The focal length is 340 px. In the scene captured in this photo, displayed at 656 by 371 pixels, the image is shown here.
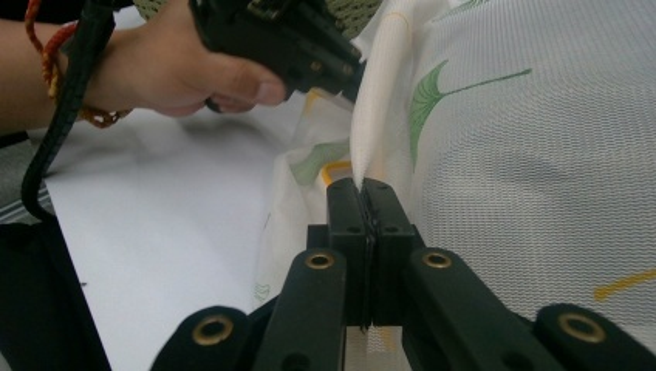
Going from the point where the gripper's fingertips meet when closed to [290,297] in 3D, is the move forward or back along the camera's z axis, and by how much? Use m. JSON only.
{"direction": "back", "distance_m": 0.052}

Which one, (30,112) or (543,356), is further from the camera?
(30,112)

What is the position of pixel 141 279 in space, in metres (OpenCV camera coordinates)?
(-0.117, 0.059, 0.211)

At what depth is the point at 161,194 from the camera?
254 millimetres

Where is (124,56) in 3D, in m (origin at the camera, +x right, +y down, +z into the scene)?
(-0.128, -0.082, 0.211)

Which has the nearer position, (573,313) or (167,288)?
(573,313)

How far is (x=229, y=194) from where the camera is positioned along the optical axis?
0.25m

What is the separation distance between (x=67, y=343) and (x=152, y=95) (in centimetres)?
19.6

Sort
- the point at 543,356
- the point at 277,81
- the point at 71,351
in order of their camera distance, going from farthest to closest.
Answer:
the point at 71,351 > the point at 277,81 > the point at 543,356

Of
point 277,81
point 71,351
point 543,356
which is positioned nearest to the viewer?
point 543,356

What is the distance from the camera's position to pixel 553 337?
0.171 ft

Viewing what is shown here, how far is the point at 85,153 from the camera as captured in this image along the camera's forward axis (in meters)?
0.28

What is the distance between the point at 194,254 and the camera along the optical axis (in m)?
0.22

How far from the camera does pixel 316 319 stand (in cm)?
5.5

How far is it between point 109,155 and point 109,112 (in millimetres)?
49

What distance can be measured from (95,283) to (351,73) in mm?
206

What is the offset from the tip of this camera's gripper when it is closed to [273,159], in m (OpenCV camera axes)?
(-0.053, -0.027, 0.161)

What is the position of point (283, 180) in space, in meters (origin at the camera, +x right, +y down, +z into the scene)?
(-0.032, -0.004, 0.252)

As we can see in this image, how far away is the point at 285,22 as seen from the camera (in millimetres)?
192

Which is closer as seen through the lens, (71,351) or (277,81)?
(277,81)

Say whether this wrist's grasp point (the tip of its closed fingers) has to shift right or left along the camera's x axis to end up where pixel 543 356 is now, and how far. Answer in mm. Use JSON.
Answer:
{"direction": "right", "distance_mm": 22}

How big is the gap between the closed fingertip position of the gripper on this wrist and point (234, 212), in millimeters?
150

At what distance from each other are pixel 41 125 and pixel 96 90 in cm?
8.3

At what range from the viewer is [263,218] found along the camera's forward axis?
238 millimetres

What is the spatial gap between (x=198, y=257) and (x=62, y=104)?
0.461ft

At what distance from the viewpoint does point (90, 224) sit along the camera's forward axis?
0.24m

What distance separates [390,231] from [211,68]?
0.16 meters
